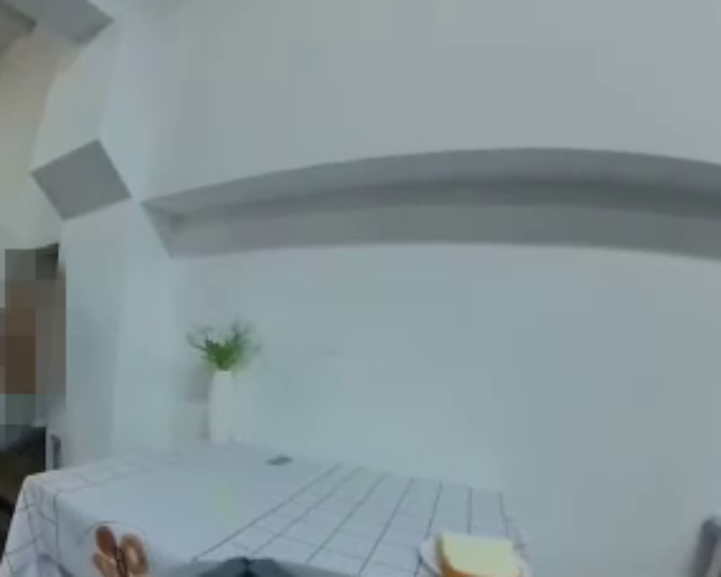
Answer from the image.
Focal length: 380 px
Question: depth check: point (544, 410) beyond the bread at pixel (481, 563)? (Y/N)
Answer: Y

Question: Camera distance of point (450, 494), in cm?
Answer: It's about 76.1 cm away.

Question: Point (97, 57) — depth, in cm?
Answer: Roughly 102.1 cm from the viewpoint.

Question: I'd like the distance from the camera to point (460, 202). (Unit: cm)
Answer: Roughly 96.8 cm.

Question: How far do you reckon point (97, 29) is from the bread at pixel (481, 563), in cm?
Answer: Around 180.2 cm.

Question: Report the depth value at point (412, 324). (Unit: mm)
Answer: It's roughly 944 mm from the lens.

